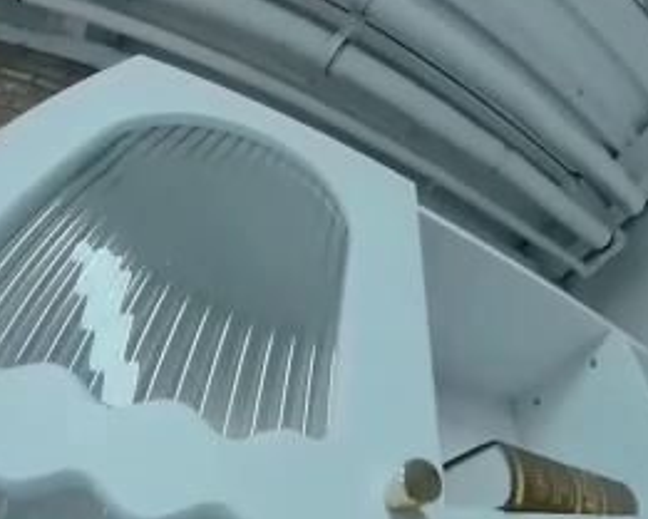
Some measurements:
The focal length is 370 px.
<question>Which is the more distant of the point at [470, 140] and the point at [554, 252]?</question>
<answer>the point at [554, 252]</answer>
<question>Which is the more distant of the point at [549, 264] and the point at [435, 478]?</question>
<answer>the point at [549, 264]</answer>
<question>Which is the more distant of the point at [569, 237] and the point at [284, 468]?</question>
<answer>the point at [569, 237]</answer>
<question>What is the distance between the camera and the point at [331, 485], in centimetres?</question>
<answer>13.8 cm</answer>
